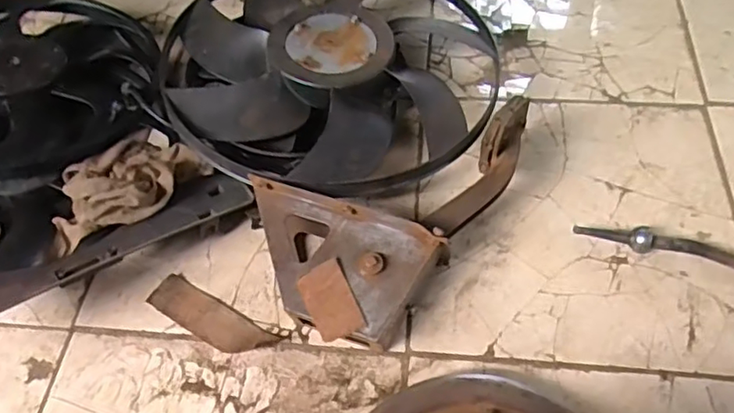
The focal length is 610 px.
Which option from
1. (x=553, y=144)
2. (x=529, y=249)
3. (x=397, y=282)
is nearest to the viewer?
(x=397, y=282)

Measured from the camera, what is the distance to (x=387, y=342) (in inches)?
27.01

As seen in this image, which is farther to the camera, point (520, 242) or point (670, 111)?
point (670, 111)

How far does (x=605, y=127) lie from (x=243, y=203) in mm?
500

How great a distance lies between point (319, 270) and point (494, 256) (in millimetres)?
222

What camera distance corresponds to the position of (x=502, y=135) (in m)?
0.72

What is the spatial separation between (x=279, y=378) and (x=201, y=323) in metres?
0.12

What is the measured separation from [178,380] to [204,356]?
0.04 meters

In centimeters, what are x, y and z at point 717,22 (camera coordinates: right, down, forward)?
(52.0, -27.3, 90.1)

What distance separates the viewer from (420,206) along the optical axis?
793 mm

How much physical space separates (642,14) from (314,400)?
0.74 meters

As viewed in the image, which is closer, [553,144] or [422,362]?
[422,362]

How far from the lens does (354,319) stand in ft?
2.12

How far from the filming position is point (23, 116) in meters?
0.75

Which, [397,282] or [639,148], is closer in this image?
[397,282]

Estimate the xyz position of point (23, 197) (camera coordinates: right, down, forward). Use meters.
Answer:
(-0.405, -0.011, 0.716)

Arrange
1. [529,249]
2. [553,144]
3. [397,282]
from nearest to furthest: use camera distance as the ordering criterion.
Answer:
1. [397,282]
2. [529,249]
3. [553,144]

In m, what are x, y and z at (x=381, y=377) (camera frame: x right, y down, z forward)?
(0.016, 0.190, 0.677)

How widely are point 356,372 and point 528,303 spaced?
0.706ft

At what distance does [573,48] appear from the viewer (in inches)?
35.82

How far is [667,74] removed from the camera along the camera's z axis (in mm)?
867

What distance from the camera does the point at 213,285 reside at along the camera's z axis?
0.74 meters

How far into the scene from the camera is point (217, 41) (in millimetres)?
818
